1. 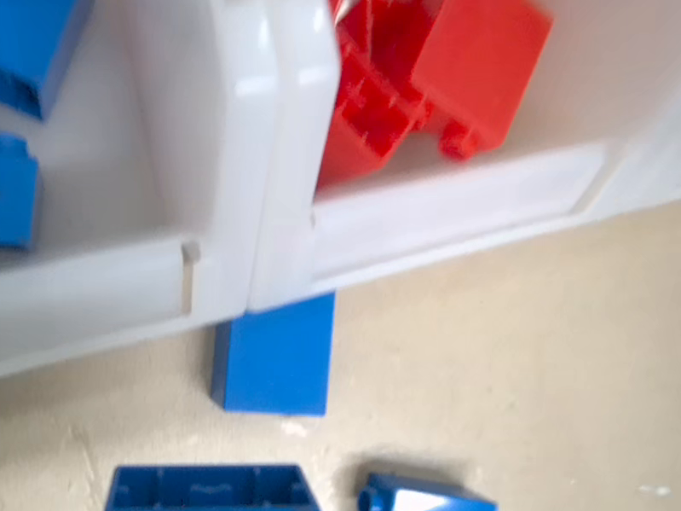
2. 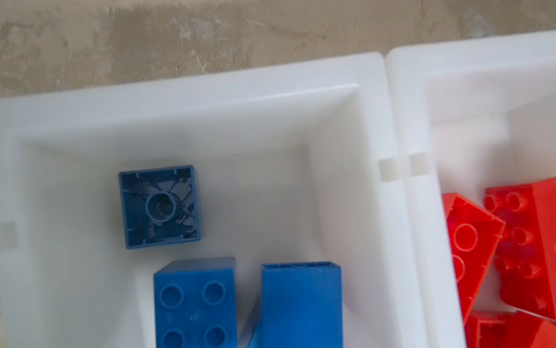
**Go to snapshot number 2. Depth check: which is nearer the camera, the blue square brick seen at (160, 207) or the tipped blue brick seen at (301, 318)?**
the tipped blue brick

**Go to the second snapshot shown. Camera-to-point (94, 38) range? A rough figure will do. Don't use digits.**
eighteen centimetres

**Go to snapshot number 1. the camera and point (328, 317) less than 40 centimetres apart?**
yes

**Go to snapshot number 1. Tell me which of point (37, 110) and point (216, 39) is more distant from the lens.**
point (37, 110)

